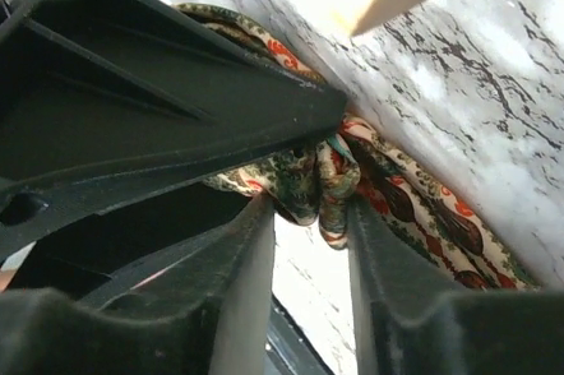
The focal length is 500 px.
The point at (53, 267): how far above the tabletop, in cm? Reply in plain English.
It's 8.7 cm up.
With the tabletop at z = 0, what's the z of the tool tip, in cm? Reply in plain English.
I'd estimate 2.0 cm.
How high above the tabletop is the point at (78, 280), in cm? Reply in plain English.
Its height is 8.3 cm.
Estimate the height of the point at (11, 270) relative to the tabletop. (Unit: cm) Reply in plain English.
Its height is 9.6 cm.
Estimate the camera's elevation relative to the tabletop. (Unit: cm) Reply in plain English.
The camera is at 7.7 cm.
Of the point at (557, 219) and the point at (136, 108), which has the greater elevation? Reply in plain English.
The point at (136, 108) is higher.
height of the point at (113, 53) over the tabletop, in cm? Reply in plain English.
It's 4.7 cm up.
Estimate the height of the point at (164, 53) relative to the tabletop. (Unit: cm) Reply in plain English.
Its height is 3.6 cm.
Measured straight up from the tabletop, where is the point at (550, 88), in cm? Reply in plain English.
Its height is 0.0 cm.
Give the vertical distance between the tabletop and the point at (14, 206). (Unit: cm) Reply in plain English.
It's 8.4 cm up.
